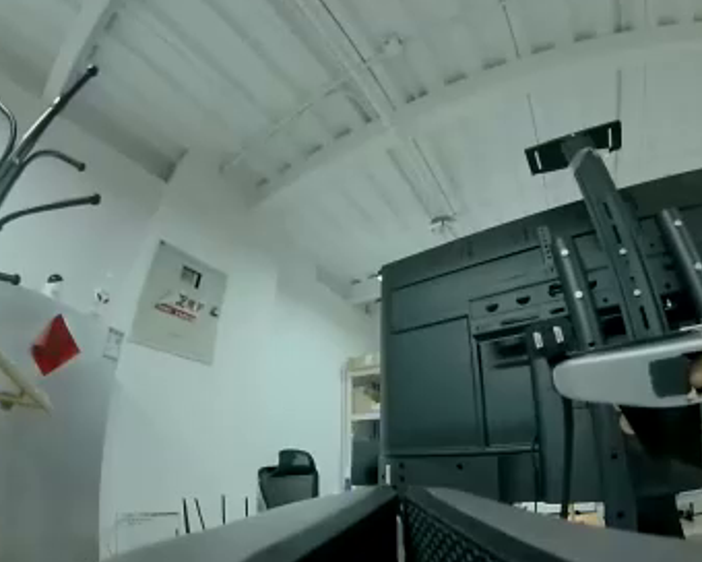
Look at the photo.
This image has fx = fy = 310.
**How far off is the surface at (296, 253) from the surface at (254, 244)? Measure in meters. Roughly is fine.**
Just about 0.6 metres.

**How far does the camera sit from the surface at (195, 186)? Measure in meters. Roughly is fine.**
The camera is 2.0 metres from the surface at (195, 186).

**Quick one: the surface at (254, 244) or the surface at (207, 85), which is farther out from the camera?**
The surface at (254, 244) is further away.

